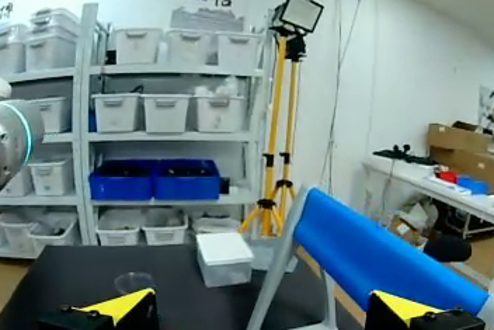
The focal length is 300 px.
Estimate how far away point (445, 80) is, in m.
2.93
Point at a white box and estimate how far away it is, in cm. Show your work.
Location: (225, 254)
Edge pixels: (198, 261), (251, 258)
Apparent span = sqrt((251 - 198)**2 + (261 - 258)**2) = 53 px
True span ~ 11.0 cm
Distance = focal length * true span / apparent span = 300 * 11.0 / 53 = 62.3 cm
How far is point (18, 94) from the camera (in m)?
1.62
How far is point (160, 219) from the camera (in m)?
2.14
